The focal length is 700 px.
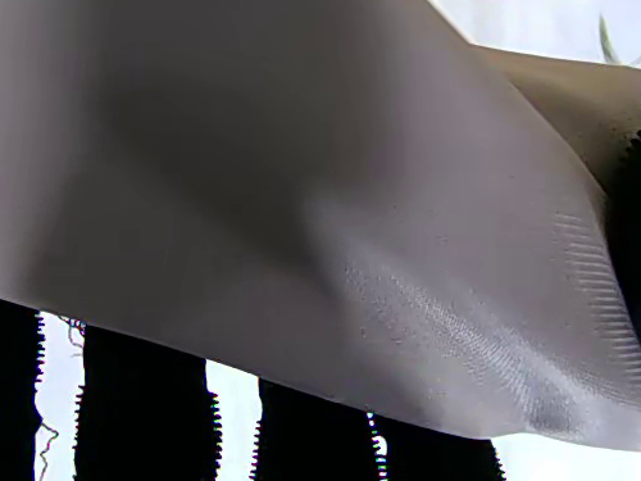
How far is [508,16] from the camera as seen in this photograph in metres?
0.716

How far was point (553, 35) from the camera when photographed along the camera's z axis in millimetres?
773

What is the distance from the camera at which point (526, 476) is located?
804mm

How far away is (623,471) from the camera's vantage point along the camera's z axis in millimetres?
960

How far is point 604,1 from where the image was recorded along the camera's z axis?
2.778 ft
